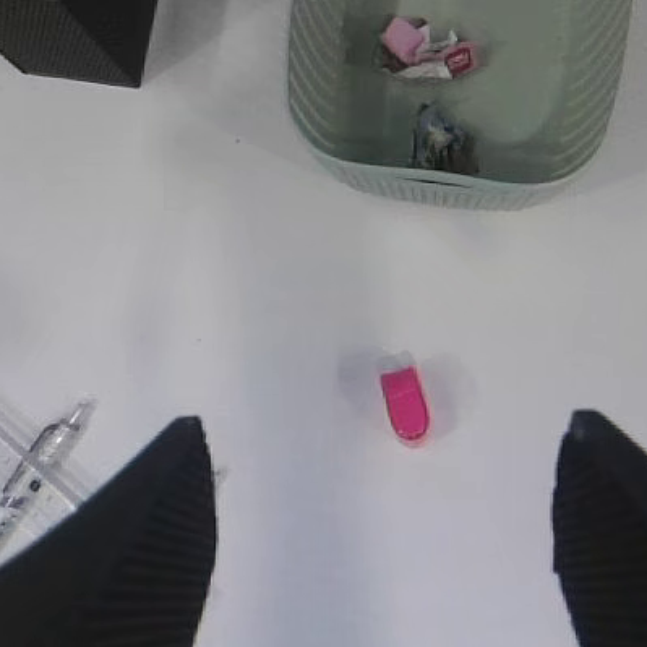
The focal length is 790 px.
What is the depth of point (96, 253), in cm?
44.9
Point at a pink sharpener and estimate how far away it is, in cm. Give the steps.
Position in the image: (402, 388)
Opposite edges: (397, 370), (417, 443)
Span in the image = sqrt((417 - 397)^2 + (443 - 370)^2) = 76 px
True span ≈ 3.9 cm
Depth = focal length * true span / span in the image = 790 * 3.9 / 76 = 40.5 cm
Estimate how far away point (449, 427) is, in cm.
42.0
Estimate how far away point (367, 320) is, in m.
0.433
